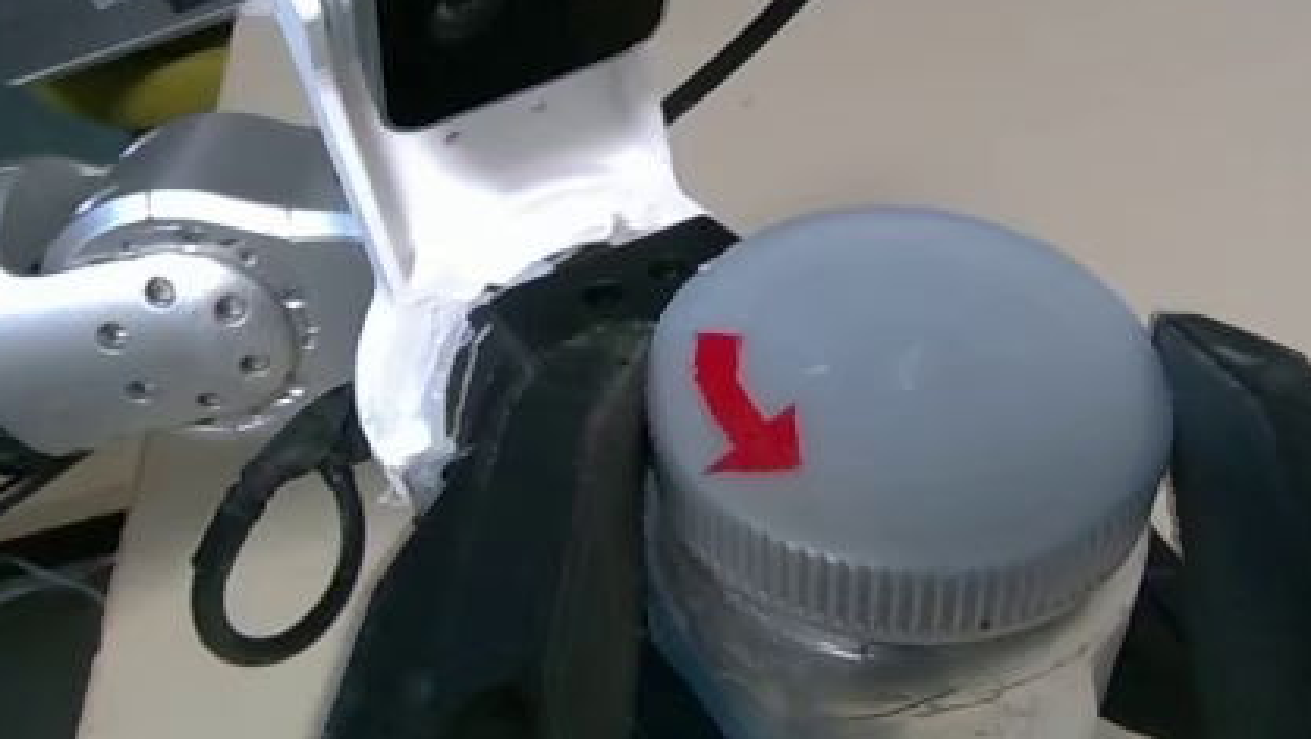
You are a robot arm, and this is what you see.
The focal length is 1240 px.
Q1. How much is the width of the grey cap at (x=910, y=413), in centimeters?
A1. Approximately 4.9 cm

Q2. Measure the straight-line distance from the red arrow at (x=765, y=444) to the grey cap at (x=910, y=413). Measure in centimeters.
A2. Approximately 1.4 cm

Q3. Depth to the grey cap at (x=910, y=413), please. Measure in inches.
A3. Approximately 4.6 in

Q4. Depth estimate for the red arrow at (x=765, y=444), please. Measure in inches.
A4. Approximately 4.5 in

